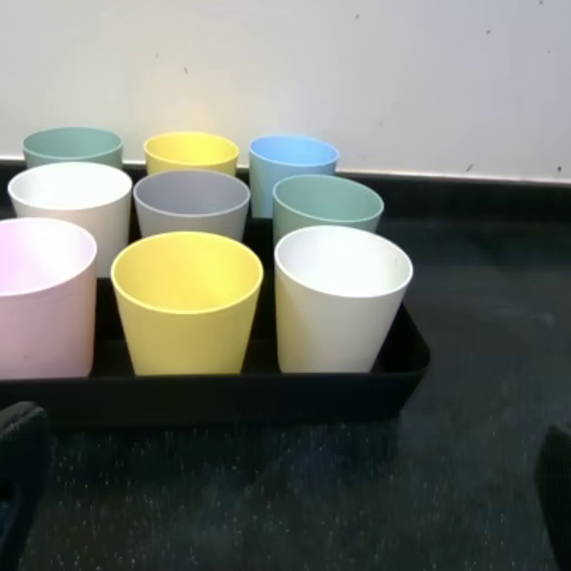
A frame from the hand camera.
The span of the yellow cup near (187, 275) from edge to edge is 6.7 centimetres.
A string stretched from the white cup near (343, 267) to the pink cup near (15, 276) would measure 19.3 centimetres.
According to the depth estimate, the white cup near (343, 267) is 32.3 centimetres from the camera.
